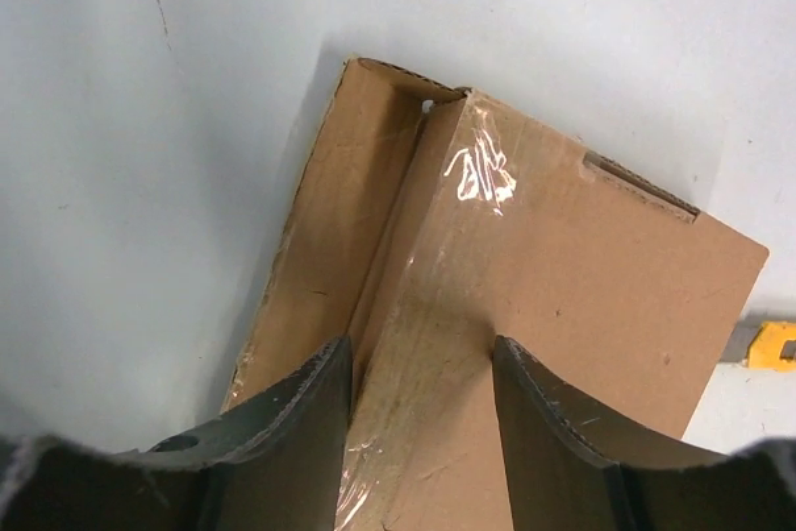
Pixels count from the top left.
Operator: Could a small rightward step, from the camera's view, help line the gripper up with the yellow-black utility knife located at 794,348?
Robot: Yes.
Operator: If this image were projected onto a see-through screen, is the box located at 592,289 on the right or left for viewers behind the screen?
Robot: Left.
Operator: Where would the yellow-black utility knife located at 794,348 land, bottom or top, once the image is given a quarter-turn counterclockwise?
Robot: Top.
